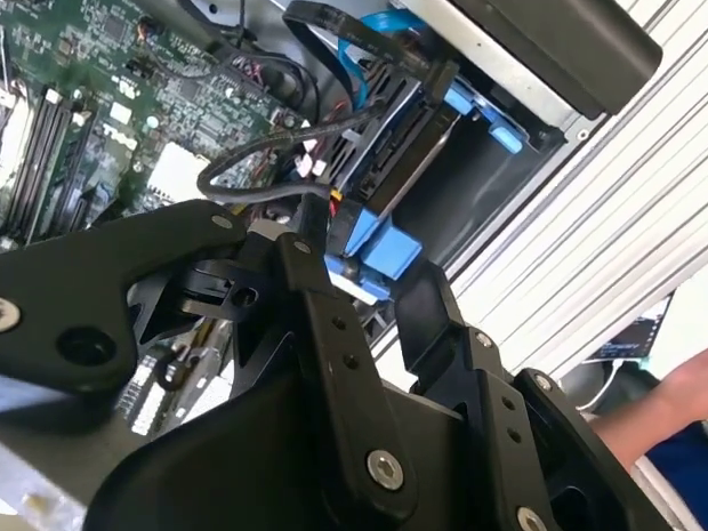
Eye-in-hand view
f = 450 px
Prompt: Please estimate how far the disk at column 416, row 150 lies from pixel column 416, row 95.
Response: I'd say 0.026 m.

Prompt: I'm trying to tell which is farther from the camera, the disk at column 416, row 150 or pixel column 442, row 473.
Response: The disk at column 416, row 150, it's more distant.

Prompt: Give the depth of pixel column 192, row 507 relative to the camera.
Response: 0.057 m from the camera.

